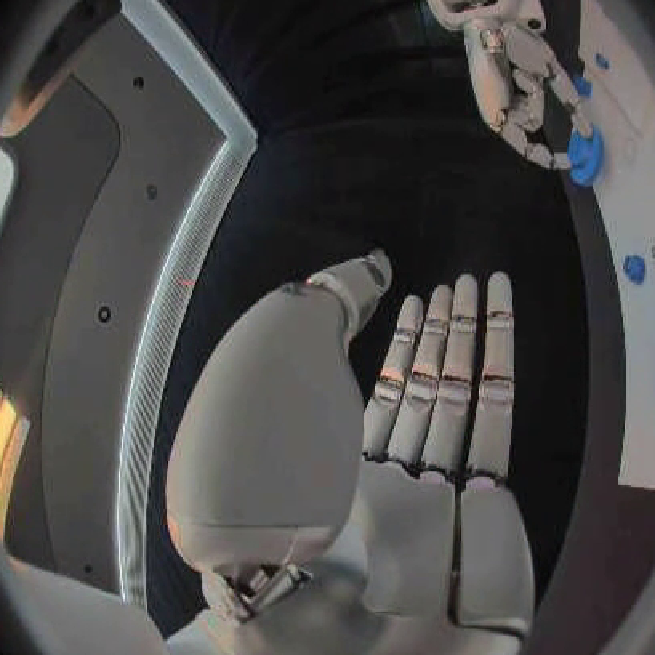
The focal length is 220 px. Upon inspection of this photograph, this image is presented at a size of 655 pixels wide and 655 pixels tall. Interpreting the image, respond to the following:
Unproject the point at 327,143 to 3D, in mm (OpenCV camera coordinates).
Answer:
(-9, -771, 992)

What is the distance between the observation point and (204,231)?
3.897 feet

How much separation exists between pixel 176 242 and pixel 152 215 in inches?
8.51

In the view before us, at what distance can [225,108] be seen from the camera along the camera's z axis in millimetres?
1114

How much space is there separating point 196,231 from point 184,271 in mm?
217

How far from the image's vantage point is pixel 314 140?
1051mm

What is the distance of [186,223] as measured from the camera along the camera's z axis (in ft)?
3.814

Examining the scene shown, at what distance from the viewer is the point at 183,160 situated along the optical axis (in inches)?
41.69

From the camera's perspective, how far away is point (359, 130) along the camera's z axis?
3.024 feet

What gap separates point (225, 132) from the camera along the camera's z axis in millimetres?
1233

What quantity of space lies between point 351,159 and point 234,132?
3.315 ft

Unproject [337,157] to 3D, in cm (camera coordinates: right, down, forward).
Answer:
(3.9, -64.9, 92.6)

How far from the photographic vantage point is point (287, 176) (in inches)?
41.16

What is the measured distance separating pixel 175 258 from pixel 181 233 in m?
0.144

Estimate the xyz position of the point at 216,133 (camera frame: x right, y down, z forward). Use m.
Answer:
(-0.784, -1.084, 1.196)

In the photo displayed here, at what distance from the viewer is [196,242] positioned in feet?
3.830

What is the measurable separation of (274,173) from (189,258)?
2.094 ft
